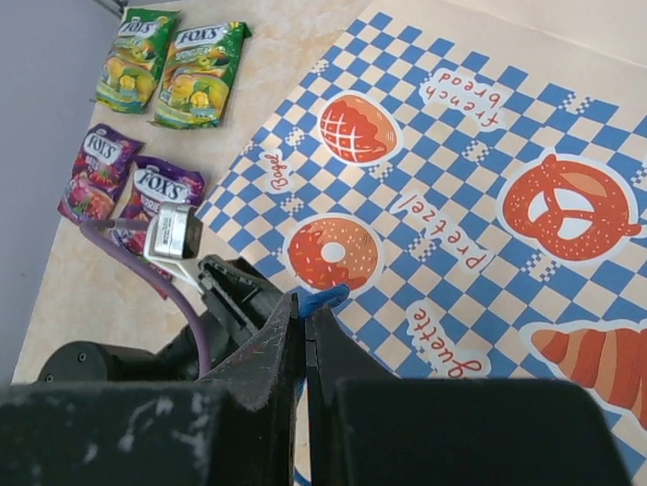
i need the depth for the spot at [266, 333]
[a] 4.1 inches
[b] 18.8 inches
[c] 8.7 inches
[d] 40.3 inches
[a] 4.1 inches

Work out how much farther the spot at [23, 174] lies from the camera than the spot at [319, 26] does.
[a] 1.7 inches
[b] 7.5 inches
[c] 4.6 inches
[d] 2.8 inches
[b] 7.5 inches

What's farther from the viewpoint: the spot at [306, 308] or the spot at [62, 351]?
[a] the spot at [62, 351]
[b] the spot at [306, 308]
[a] the spot at [62, 351]

Say how far the spot at [306, 308] is from the spot at [23, 174].
[a] 72.7 inches
[b] 30.3 inches
[c] 46.9 inches
[b] 30.3 inches

What distance is there between the spot at [266, 333] and the spot at [319, 26]?
[a] 19.4 inches
[b] 12.4 inches
[a] 19.4 inches

